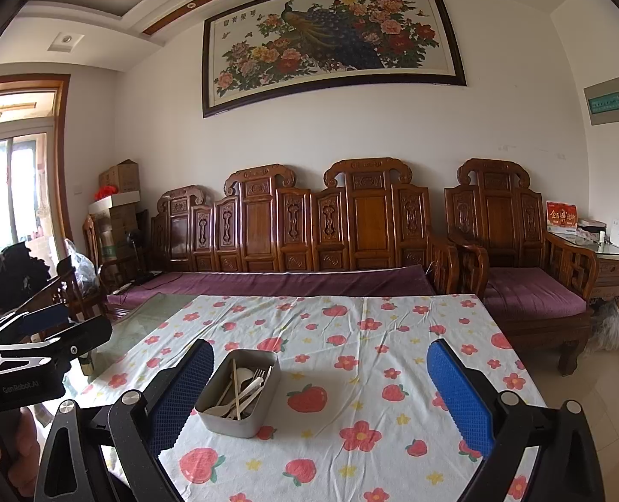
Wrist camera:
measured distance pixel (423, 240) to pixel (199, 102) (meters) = 1.84
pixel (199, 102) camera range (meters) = 1.64
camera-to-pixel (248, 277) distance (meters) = 1.53
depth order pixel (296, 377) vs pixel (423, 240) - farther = pixel (423, 240)
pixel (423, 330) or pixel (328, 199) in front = pixel (423, 330)
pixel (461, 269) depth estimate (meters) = 1.04
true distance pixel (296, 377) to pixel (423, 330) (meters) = 0.36
